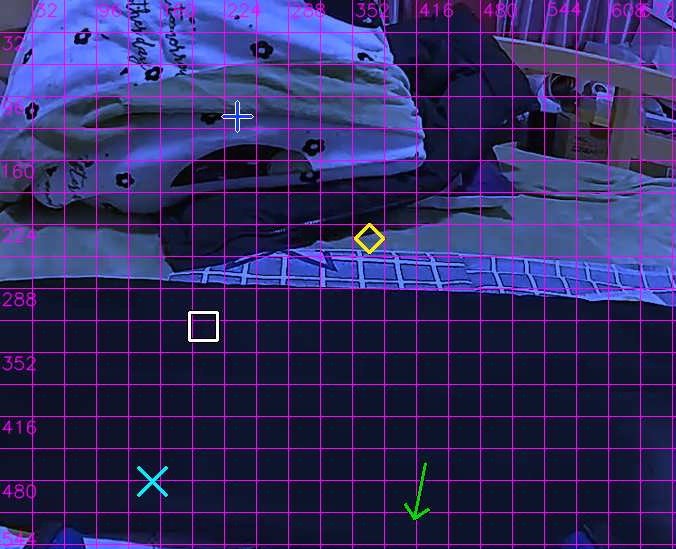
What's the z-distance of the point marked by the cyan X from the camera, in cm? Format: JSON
{"answer_cm": 33.3}

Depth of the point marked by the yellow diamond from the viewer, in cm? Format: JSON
{"answer_cm": 73.8}

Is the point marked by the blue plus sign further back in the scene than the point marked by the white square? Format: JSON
{"answer": true}

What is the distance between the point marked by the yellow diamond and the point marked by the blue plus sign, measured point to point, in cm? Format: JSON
{"answer_cm": 22.8}

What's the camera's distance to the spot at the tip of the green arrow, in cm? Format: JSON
{"answer_cm": 32.2}

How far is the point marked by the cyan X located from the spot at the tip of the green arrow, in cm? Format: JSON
{"answer_cm": 16.8}

